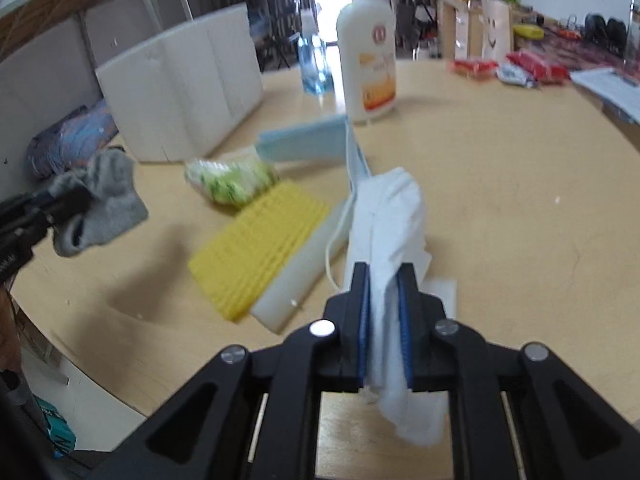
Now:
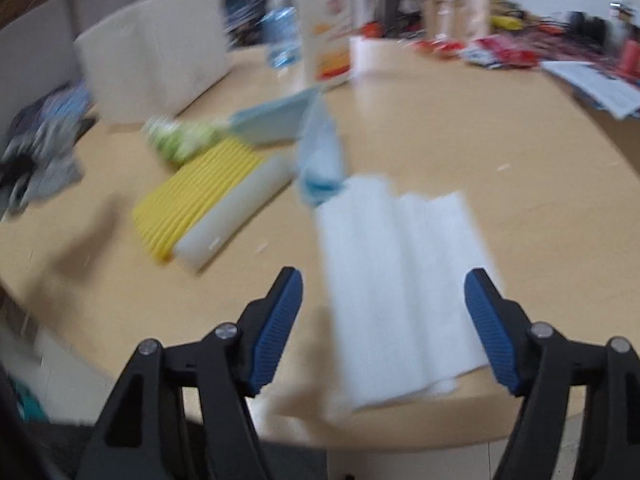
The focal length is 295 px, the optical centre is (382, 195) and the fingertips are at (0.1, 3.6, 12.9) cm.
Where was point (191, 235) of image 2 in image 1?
[271, 292]
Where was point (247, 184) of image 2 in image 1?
[318, 235]
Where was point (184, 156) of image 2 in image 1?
[243, 200]
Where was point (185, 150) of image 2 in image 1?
[243, 193]
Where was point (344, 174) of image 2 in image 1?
[418, 222]
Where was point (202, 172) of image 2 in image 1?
[267, 219]
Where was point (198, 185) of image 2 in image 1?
[265, 235]
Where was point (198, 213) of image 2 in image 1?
[272, 267]
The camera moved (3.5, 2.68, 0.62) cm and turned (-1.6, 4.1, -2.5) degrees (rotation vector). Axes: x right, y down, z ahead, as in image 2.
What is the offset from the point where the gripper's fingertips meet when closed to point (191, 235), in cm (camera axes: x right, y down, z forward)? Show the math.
Same point in image 1: (271, 292)
Lens distortion: too large to triangulate
Estimated depth ≈ 15.2 cm
Right of the camera ≈ -11.8 cm
Down from the camera ≈ 2.5 cm
Offset = (right, down, depth) − fingertips = (-11.8, 2.5, 15.2) − (0.1, 3.6, 12.9) = (-11.9, -1.1, 2.3) cm
Between the fingers? no
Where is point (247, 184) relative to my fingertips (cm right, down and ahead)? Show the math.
Same point in image 1: (318, 235)
Lens distortion: too large to triangulate
Estimated depth ≈ 18.8 cm
Right of the camera ≈ -9.3 cm
Down from the camera ≈ -0.8 cm
Offset = (right, down, depth) − fingertips = (-9.3, -0.8, 18.8) − (0.1, 3.6, 12.9) = (-9.4, -4.4, 5.9) cm
Between the fingers? no
